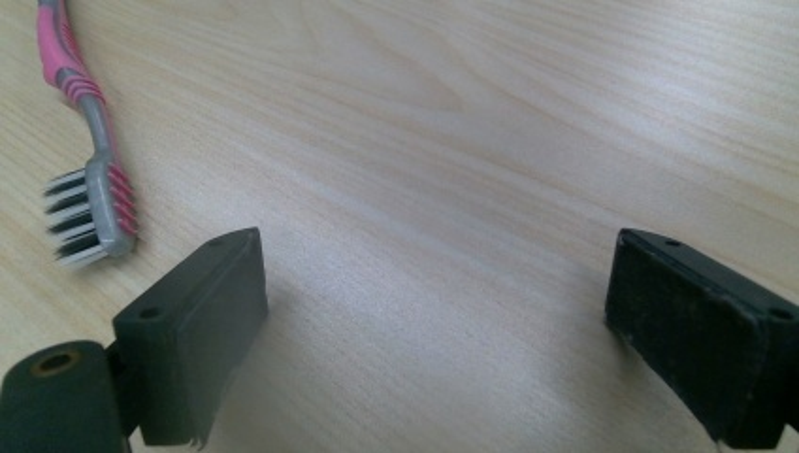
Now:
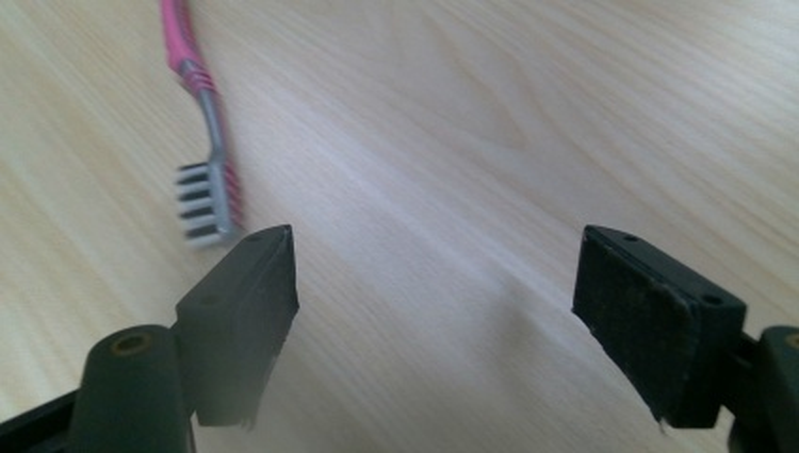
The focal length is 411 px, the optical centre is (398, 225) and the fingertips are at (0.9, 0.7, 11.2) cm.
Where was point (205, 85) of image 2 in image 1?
[88, 91]
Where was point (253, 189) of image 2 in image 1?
[151, 195]
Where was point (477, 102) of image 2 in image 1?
[403, 74]
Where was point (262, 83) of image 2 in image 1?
[162, 90]
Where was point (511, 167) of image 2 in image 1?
[451, 128]
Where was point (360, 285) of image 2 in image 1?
[298, 283]
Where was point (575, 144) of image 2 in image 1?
[516, 97]
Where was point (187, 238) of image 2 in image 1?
[59, 256]
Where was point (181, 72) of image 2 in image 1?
[60, 84]
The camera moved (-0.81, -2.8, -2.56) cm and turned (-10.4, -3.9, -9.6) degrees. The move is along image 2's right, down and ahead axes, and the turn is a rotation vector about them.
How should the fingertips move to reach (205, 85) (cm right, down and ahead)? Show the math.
In image 1: (88, 91)
Lens distortion: small
Without the rotation = (88, 91) rotated by (10.4, 3.9, 9.6) degrees = (138, -40)
Disparity in y = -40 - 85 = -125 px
Pixels from centre = -40 - 225 = -265 px
Depth = (focal length * move down - pixels from centre * move ahead) / disparity = (411 * (-2.8) - (-265) * (-2.56)) / (-125) = (-1150.8 - 678.4) / (-125) = -1829.2 / (-125) = 14.6 cm
Right of the camera = (x - centre x) * depth / focal length = (205 - 398) * 14.6 / 411 = -6.9 cm
Down from the camera = (y - centre y) * depth / focal length = (85 - 225) * 14.6 / 411 = -5.0 cm
From the fingertips = (right, down, depth) - fingertips = (-6.9, -5.0, 14.6) - (0.9, 0.7, 11.2) = (-7.8, -5.7, 3.4) cm
Between the fingers? no
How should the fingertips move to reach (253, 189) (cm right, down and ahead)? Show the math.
In image 1: (151, 195)
Lens distortion: small
Without the rotation = (151, 195) rotated by (10.4, 3.9, 9.6) degrees = (194, 82)
Disparity in y = 82 - 189 = -107 px
Pixels from centre = 82 - 225 = -143 px
Depth = (focal length * move down - pixels from centre * move ahead) / disparity = (411 * (-2.8) - (-143) * (-2.56)) / (-107) = (-1150.8 - 366.08) / (-107) = -1516.88 / (-107) = 14.2 cm
Right of the camera = (x - centre x) * depth / focal length = (253 - 398) * 14.2 / 411 = -5.0 cm
Down from the camera = (y - centre y) * depth / focal length = (189 - 225) * 14.2 / 411 = -1.2 cm
From the fingertips = (right, down, depth) - fingertips = (-5.0, -1.2, 14.2) - (0.9, 0.7, 11.2) = (-5.9, -1.9, 3.0) cm
Between the fingers? no
